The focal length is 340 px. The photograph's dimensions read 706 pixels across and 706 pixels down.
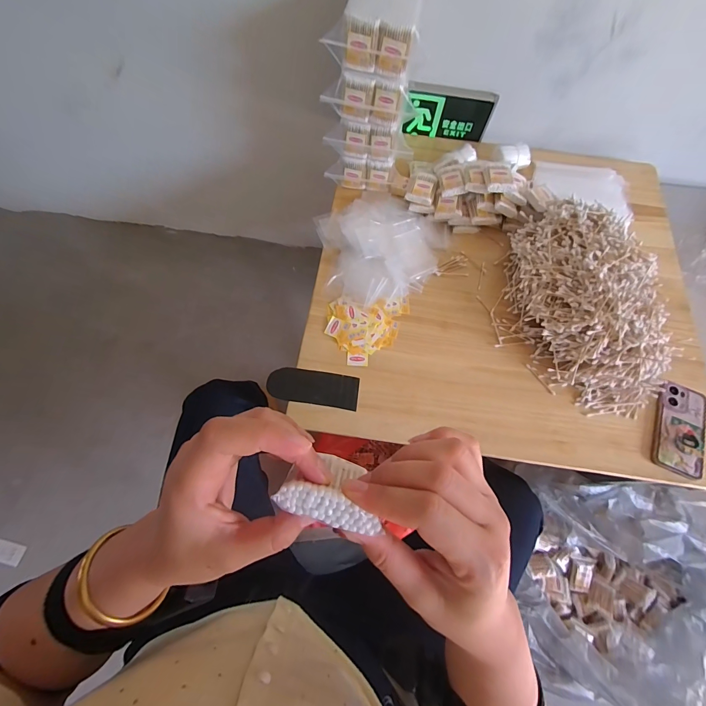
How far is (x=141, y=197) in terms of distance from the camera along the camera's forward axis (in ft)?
4.27

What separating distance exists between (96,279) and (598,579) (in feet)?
6.08

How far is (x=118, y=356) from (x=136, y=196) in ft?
2.02

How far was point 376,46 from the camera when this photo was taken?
563mm

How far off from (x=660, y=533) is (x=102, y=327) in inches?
69.77

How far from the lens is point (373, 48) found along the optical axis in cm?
56.6

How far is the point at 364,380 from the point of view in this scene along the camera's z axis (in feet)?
2.06

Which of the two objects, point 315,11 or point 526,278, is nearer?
point 526,278

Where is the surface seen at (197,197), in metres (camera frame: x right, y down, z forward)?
(-0.608, -0.608, 1.335)

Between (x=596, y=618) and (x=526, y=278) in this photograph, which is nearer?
(x=526, y=278)

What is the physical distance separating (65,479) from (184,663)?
1.22 meters

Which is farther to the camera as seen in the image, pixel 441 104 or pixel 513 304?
pixel 441 104

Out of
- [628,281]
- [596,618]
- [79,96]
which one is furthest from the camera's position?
[79,96]

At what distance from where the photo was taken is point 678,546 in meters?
0.82

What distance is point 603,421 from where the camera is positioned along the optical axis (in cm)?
60.7

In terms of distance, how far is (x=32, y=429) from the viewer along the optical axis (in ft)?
3.45

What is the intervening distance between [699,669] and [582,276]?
3.035ft

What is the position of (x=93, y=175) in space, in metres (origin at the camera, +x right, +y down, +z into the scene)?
(-0.946, -0.648, 1.241)

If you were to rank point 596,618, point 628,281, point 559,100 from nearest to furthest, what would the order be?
point 628,281 → point 559,100 → point 596,618

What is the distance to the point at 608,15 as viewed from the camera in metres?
0.66

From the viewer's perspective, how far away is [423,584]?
0.625ft

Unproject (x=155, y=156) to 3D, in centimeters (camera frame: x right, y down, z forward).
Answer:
(-73.1, -72.4, 125.8)

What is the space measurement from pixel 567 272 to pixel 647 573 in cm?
88.9
